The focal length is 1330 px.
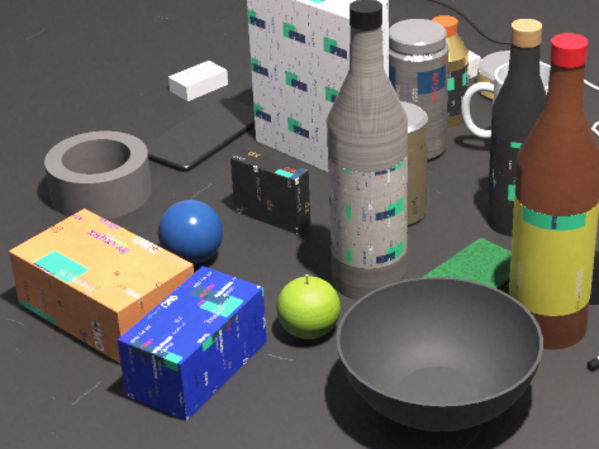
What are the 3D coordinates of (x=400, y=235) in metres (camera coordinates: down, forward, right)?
(0.011, 1.290, 0.099)

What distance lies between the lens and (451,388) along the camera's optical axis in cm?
119.5

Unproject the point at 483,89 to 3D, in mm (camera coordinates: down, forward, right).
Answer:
(-153, 1495, 207)

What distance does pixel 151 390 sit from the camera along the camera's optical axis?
46.70 inches

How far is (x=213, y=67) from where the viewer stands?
1.708 meters

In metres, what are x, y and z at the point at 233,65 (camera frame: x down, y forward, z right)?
(-0.211, 1.758, -0.087)

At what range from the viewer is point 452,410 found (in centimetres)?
108.7

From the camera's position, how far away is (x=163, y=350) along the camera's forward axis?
1160 millimetres

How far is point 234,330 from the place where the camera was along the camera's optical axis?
1210mm

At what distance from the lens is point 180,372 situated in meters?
1.150

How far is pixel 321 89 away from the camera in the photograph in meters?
1.467

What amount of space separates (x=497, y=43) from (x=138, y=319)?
29.96 inches

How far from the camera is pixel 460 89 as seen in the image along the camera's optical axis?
157.5 cm
